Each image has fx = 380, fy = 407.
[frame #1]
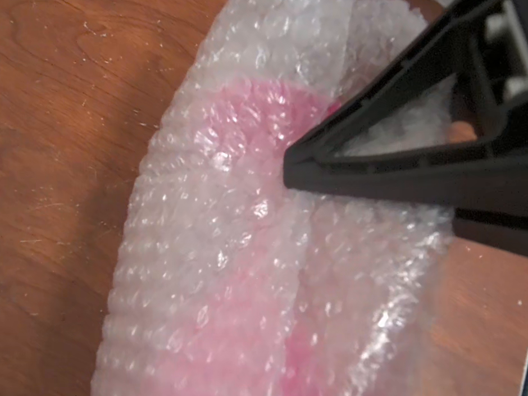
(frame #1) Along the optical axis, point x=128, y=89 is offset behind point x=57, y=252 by 3.8 cm.
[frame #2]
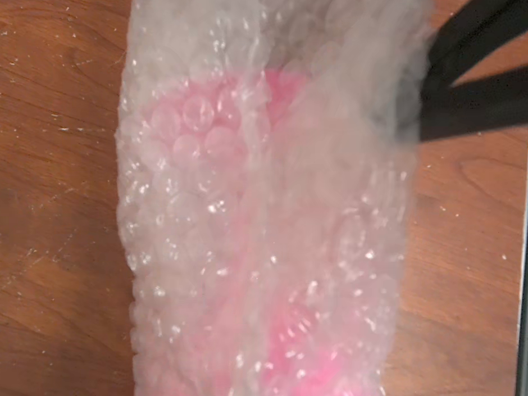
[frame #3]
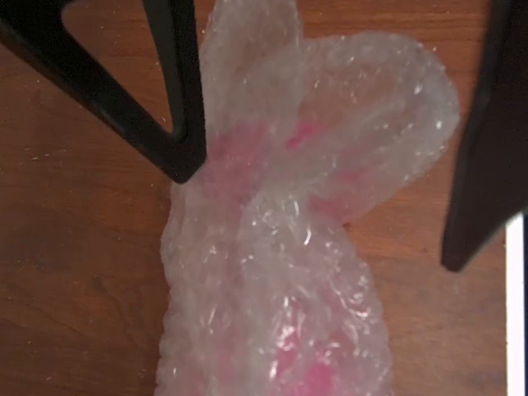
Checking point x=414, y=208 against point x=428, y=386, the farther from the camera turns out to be point x=414, y=208.
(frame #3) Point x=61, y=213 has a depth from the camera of 21.3 cm.
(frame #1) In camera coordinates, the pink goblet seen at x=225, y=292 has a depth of 12.4 cm.
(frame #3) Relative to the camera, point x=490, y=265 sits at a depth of 18.2 cm.
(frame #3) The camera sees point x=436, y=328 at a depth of 17.5 cm.
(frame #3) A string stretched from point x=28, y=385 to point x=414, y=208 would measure 21.5 cm.
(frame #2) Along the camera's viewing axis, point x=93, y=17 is 21.7 cm out.
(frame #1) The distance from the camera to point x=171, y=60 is 24.4 cm.
